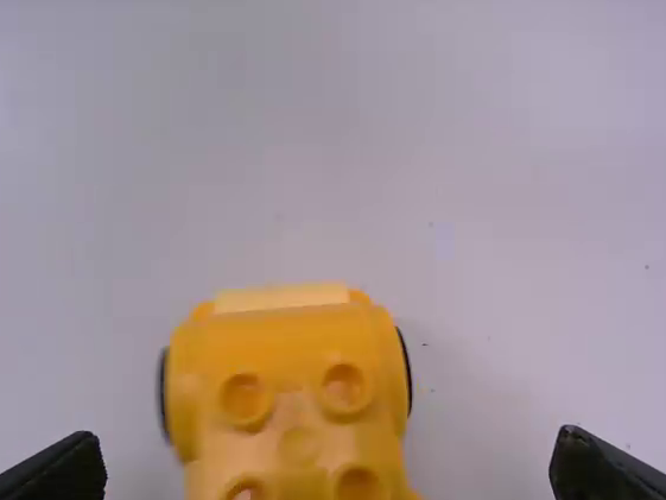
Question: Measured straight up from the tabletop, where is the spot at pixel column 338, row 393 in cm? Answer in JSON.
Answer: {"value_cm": 5.0}

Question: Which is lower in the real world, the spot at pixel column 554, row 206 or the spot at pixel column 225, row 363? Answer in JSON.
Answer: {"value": "spot at pixel column 554, row 206"}

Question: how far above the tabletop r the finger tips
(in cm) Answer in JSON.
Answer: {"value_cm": 3.8}

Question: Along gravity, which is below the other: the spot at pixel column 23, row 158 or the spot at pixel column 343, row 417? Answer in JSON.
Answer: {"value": "spot at pixel column 23, row 158"}

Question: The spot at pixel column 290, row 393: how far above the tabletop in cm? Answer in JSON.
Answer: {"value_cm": 5.2}

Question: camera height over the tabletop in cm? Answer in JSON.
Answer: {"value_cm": 13.7}

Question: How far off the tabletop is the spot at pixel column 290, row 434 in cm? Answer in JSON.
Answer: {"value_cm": 5.2}

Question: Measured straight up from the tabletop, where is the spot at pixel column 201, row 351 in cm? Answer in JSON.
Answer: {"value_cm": 4.9}

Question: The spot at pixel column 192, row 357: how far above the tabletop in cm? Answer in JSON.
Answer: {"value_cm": 4.8}

